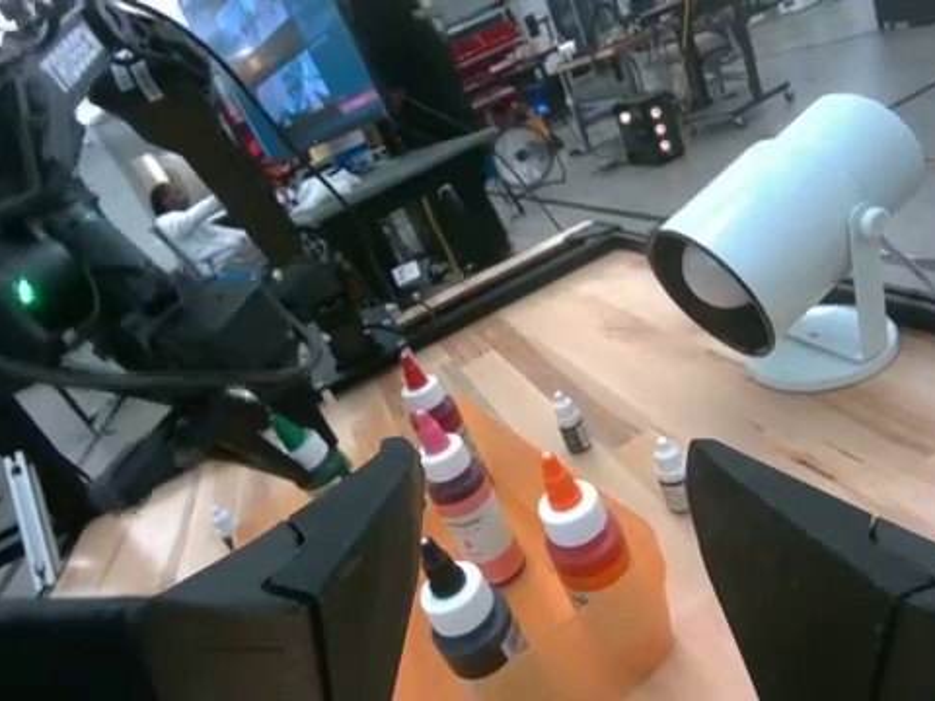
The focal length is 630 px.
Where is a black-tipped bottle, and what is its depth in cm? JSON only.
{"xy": [476, 631], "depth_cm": 25.2}
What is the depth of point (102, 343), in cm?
33.6
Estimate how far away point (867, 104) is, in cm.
39.4
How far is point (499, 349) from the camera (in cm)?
69.6
